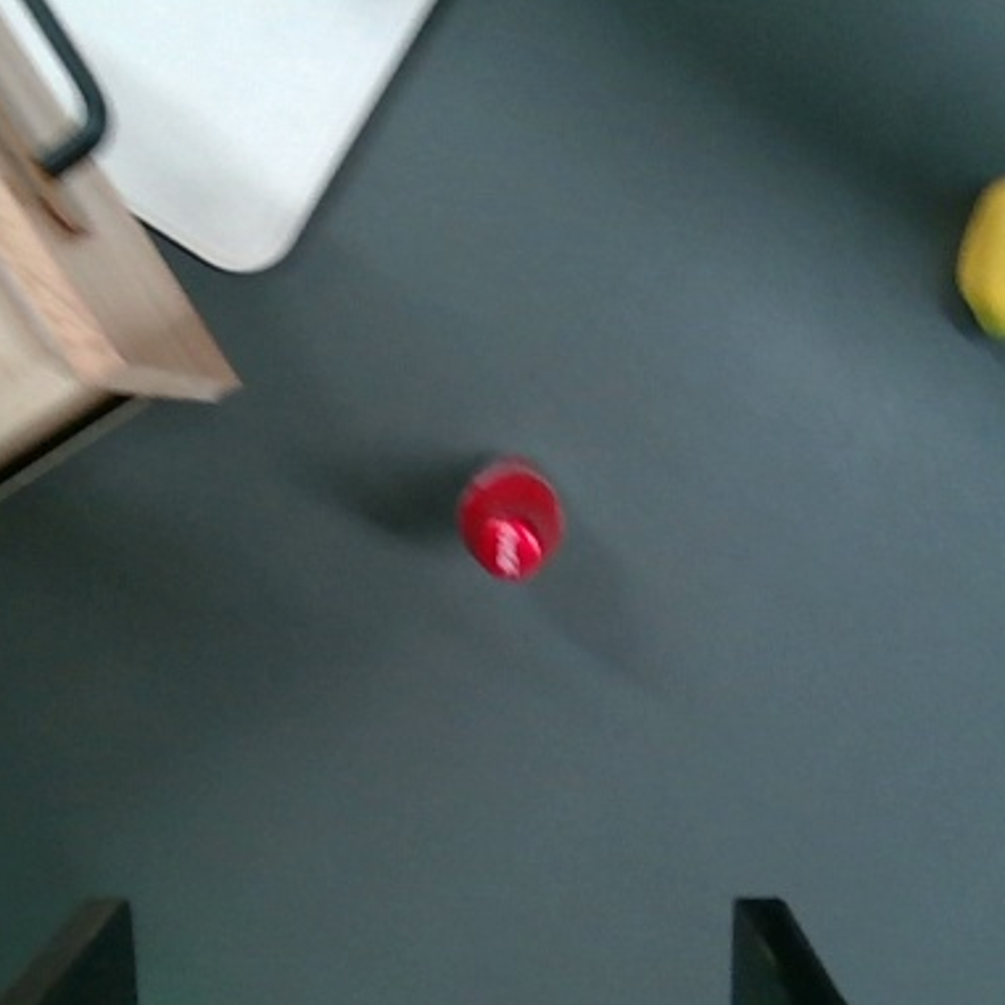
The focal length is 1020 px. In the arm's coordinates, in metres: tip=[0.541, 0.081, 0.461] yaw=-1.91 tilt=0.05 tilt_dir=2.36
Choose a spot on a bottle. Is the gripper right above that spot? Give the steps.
Bottle: at (510, 520)
Going straight down, the gripper lands at: (484, 569)
Offset right in the image ~ 0.011 m
Offset up in the image ~ 0.020 m
Image right, in the arm's axes = (cos(yaw), sin(yaw)) = (cos(-1.91), sin(-1.91)) = (-0.333, -0.943)
Image up, in the arm's axes = (-sin(yaw), cos(yaw)) = (0.943, -0.333)
Move = offset right * image right + offset up * image up = 0.011 * (-0.333, -0.943) + 0.020 * (0.943, -0.333) = (0.015, -0.017) m
New position = tip + move = (0.541, 0.081) + (0.015, -0.017) = (0.556, 0.064) m
Length of the move = sqrt(0.015**2 + (-0.017)**2) = 0.023 m
Lined up (within 0.02 m)? 0.023 >= 0.02, so no
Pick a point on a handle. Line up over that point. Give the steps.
Handle: at (91, 104)
Going straight down, the gripper lands at: (484, 569)
Offset right in the image ~ -0.128 m
Offset up in the image ~ 0.176 m
Image right, in the arm's axes = (cos(yaw), sin(yaw)) = (cos(-1.91), sin(-1.91)) = (-0.333, -0.943)
Image up, in the arm's axes = (-sin(yaw), cos(yaw)) = (0.943, -0.333)
Move = offset right * image right + offset up * image up = -0.128 * (-0.333, -0.943) + 0.176 * (0.943, -0.333) = (0.209, 0.062) m
New position = tip + move = (0.541, 0.081) + (0.209, 0.062) = (0.750, 0.143) m
Length of the move = sqrt(0.209**2 + 0.062**2) = 0.218 m
Lined up before moving (within 0.02 m)? 0.218 >= 0.02, so no
